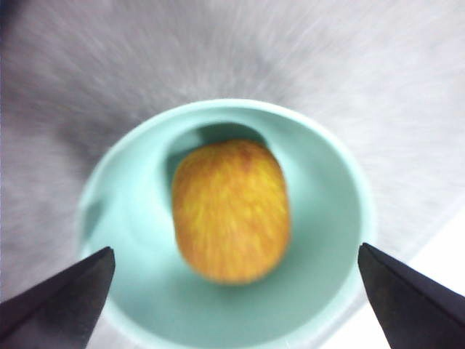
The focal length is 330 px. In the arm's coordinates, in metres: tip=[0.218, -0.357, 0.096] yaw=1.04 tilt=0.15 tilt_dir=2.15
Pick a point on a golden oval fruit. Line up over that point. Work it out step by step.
Golden oval fruit: pixel (231, 211)
Spot straight below the gripper: (236, 228)
Offset right in the picture ≈ -0.002 m
Offset up in the picture ≈ 0.008 m
Picture right, in the arm's axes = (cos(yaw), sin(yaw)) = (cos(1.04), sin(1.04)) = (0.506, 0.862)
Picture up, in the arm's axes = (-sin(yaw), cos(yaw)) = (-0.862, 0.506)
Move = offset right · picture right + offset up · picture up = -0.002 · (0.506, 0.862) + 0.008 · (-0.862, 0.506) = (-0.008, 0.002) m
Goal = tip + move = (0.218, -0.357) + (-0.008, 0.002) = (0.210, -0.355) m
Distance to move = √((-0.008)² + 0.002²) = 0.008 m
Already lined up (within 0.02 m)? 0.008 < 0.02, so yes
